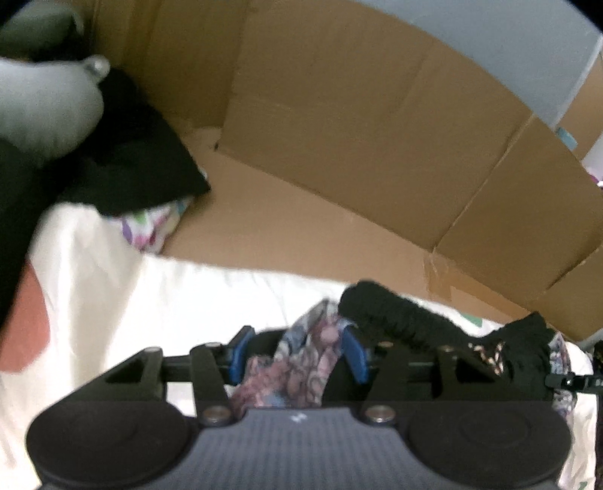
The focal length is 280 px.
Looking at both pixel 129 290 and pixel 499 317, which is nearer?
pixel 129 290

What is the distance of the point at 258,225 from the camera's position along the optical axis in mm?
282

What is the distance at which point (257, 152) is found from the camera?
0.32 m

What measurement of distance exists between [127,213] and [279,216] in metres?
0.16

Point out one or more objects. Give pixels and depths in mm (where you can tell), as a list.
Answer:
- patterned garment (298, 362)
- black ribbed waistband (407, 320): 181 mm
- white sheet (151, 302): 173 mm

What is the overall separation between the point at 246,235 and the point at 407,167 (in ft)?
0.61

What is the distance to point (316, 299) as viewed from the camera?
21.8 centimetres

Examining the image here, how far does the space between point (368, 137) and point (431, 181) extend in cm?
8.4

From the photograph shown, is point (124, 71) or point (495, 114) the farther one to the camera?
point (124, 71)

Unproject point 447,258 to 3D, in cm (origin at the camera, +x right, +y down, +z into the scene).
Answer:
(19.4, -0.9, 33.1)

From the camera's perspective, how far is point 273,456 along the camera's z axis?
0.149 feet

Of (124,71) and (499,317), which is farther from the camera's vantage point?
(499,317)

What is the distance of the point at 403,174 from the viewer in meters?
0.28

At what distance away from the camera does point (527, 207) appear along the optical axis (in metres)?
0.24

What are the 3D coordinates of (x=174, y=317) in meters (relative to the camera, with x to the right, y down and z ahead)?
(-0.085, 0.036, 0.174)

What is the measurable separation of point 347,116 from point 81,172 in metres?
0.25

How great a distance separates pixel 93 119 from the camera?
17.2 cm

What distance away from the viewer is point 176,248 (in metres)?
0.24
